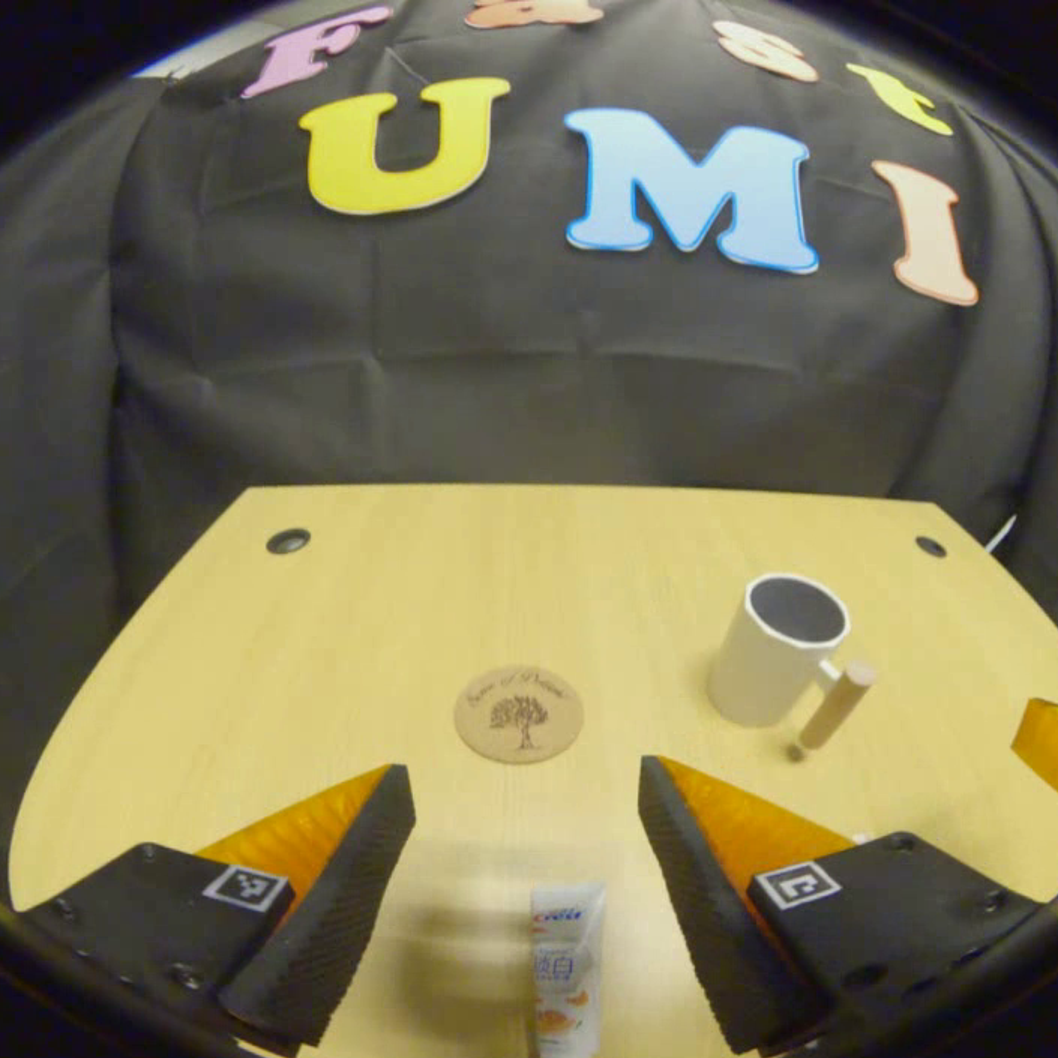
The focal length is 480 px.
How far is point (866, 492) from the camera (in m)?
0.782
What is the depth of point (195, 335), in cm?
64.5
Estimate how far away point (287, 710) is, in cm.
34.2
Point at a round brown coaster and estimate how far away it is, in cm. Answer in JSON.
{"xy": [518, 715], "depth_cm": 35.2}
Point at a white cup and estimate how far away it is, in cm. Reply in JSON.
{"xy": [775, 650], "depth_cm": 28.7}
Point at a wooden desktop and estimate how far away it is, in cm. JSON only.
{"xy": [318, 659], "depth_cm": 40.2}
